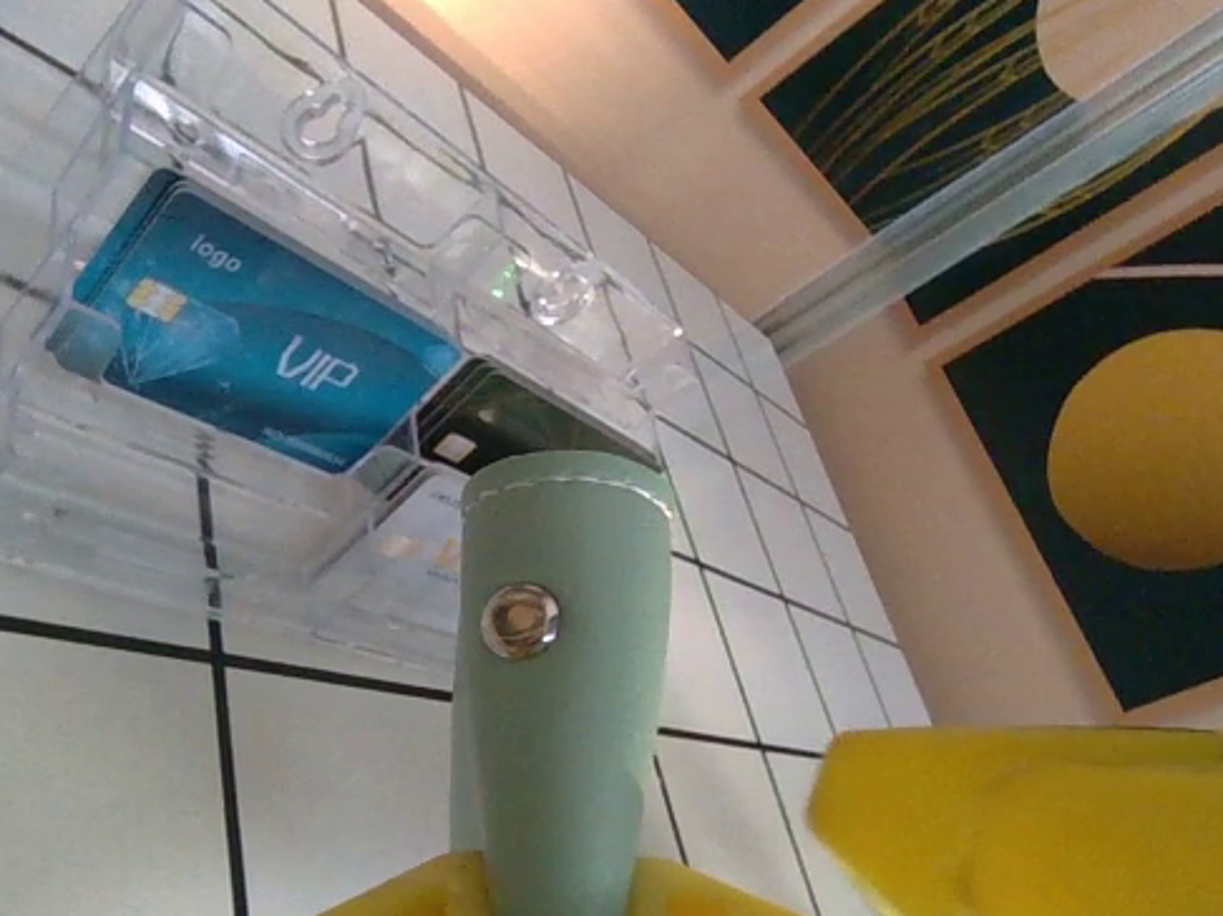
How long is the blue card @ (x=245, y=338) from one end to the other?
~8.7 cm
